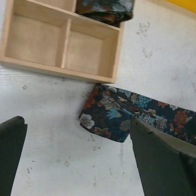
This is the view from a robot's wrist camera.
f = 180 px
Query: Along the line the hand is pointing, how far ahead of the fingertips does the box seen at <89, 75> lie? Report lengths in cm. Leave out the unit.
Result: 10.1
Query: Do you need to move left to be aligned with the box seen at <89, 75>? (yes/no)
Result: no
